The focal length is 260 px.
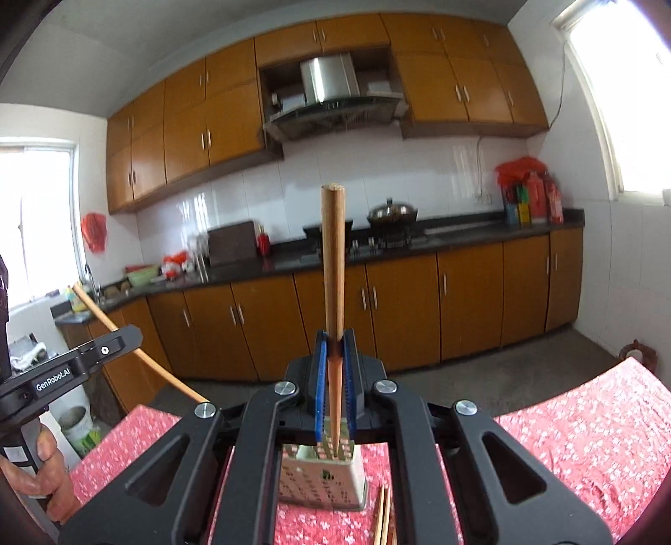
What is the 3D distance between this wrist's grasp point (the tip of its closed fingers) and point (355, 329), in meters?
1.286

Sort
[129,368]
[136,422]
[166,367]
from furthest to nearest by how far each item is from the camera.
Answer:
[166,367] > [129,368] > [136,422]

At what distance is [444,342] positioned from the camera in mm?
1362

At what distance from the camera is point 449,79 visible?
1188 mm

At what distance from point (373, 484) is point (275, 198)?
6.025 feet

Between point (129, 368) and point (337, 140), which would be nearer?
point (129, 368)

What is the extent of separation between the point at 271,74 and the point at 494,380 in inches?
94.60

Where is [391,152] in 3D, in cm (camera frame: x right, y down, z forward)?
(40.0, -85.4, 168.1)

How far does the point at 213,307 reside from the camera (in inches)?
55.99

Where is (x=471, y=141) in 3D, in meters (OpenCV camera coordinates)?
(1.036, -0.994, 1.592)

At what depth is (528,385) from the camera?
3.300ft

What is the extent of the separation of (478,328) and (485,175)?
115.7cm

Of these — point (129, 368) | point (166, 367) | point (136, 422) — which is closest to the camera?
point (136, 422)

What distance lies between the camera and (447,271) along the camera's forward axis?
49.83 inches

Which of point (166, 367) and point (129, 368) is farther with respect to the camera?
point (166, 367)

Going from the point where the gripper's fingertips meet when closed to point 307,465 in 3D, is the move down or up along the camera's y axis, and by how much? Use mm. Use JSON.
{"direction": "down", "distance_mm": 153}

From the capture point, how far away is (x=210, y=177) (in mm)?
1697

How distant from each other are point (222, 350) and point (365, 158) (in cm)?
161.9

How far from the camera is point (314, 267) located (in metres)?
1.321

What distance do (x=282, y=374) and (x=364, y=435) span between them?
62.12 inches

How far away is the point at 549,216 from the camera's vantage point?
50.03 inches

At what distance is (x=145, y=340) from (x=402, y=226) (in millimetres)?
1859

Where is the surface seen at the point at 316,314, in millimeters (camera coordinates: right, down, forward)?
(-97, 226, 1378)

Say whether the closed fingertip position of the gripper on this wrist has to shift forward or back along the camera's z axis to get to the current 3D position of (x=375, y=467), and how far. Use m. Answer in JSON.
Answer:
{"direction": "forward", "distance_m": 0.171}

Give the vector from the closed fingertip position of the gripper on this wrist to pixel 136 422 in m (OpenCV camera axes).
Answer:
(-0.465, 0.315, 0.261)

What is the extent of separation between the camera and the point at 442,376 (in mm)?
1327

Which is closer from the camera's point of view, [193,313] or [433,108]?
[433,108]
